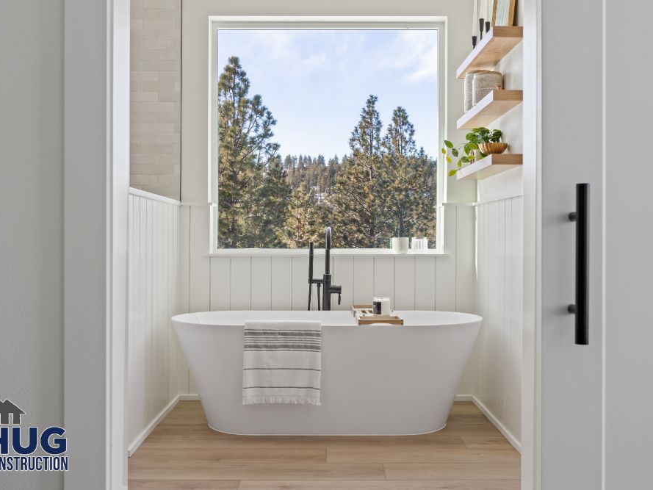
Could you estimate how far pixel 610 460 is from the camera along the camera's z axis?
4.57ft

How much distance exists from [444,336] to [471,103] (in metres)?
1.38

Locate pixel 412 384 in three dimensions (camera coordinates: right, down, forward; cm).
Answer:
(46, 75, 284)

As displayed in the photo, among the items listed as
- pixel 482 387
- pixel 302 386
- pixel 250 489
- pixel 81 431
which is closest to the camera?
pixel 81 431

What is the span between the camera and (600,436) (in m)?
1.38

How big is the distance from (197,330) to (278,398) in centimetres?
57

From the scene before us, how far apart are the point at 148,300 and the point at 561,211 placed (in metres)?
2.31

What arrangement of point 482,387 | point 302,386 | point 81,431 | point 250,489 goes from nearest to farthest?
point 81,431 → point 250,489 → point 302,386 → point 482,387

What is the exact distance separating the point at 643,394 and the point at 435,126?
108 inches

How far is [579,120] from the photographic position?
1387mm

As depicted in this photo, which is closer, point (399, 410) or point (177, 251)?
point (399, 410)

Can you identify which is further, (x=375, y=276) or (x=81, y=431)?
(x=375, y=276)

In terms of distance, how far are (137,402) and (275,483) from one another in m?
0.92

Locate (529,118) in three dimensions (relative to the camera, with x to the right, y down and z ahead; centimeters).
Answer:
(55, -34, 144)

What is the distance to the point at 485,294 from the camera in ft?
11.3

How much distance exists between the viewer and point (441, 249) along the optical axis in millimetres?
3746

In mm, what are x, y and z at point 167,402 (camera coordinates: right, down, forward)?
(-1015, 1006, 3364)

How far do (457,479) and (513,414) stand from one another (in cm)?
63

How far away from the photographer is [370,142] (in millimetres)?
3884

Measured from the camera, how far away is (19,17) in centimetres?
135

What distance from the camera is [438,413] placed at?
2930mm

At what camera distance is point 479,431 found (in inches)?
118
